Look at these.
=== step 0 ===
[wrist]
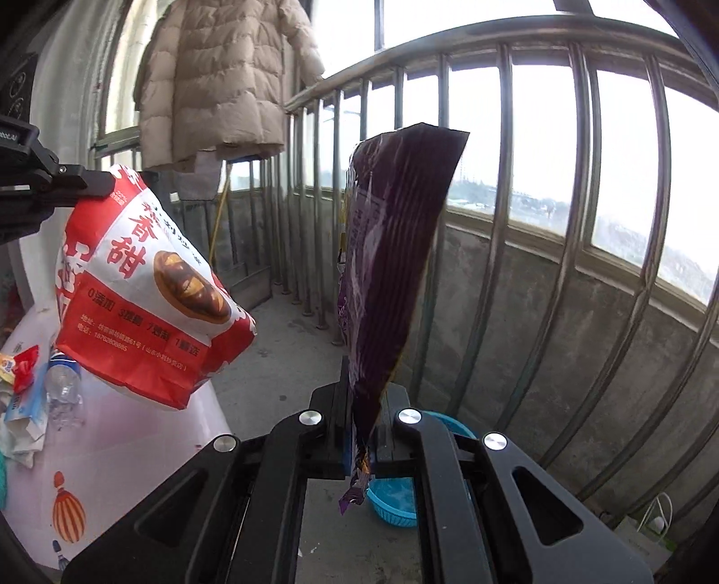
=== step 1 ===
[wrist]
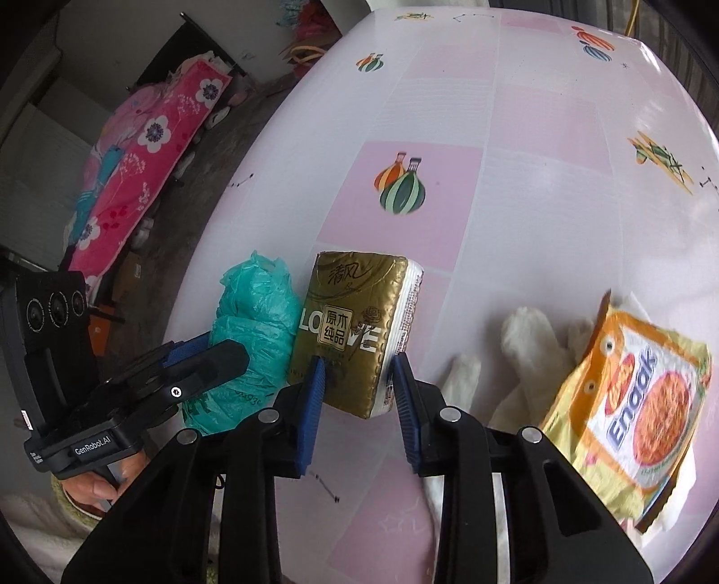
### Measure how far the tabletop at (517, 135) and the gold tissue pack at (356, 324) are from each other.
17.6cm

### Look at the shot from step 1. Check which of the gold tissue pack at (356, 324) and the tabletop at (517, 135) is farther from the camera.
The tabletop

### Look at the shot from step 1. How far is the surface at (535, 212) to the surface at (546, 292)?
5.0cm

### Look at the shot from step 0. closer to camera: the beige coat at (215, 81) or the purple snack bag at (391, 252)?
The purple snack bag

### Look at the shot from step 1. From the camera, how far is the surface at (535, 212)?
13.3cm

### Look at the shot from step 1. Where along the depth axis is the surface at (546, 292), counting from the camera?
12.0cm

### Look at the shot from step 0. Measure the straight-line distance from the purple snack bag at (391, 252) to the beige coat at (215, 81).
99.2cm

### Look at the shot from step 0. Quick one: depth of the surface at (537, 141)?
42.6cm

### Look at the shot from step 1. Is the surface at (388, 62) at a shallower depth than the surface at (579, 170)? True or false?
False

